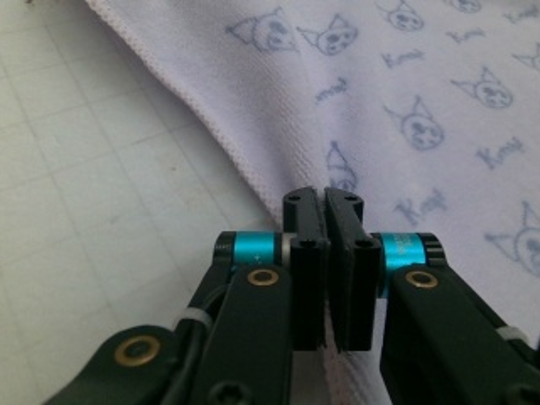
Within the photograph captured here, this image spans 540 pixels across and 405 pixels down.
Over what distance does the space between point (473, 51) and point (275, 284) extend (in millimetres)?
186

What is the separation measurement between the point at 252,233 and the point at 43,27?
0.437 feet

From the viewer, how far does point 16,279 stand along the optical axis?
0.098 meters

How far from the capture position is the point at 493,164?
0.469 ft

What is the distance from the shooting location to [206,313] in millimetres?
68

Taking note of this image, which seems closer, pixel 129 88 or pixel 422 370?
pixel 422 370

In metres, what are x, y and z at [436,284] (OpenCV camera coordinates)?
(0.031, 0.015, 0.068)

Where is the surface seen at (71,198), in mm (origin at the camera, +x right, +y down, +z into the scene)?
(-60, -1, 112)

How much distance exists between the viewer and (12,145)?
4.67 inches

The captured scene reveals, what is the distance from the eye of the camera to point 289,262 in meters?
0.078

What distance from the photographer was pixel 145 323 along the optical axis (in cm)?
9.7

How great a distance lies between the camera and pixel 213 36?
0.130m

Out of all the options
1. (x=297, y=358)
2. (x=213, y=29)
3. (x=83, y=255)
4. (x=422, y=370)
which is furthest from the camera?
(x=213, y=29)

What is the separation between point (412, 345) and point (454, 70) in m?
0.159

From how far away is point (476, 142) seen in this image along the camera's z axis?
0.492 feet

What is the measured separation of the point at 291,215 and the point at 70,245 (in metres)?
0.063

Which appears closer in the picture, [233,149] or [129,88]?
[233,149]

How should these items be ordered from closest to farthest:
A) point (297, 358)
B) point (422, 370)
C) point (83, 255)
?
point (422, 370)
point (297, 358)
point (83, 255)

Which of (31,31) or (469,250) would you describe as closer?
(469,250)

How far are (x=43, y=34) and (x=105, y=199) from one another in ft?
0.274

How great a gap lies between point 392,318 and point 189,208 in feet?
0.230

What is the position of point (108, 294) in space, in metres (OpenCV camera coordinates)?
(-0.043, 0.025, 0.099)

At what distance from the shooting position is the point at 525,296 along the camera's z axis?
104 millimetres
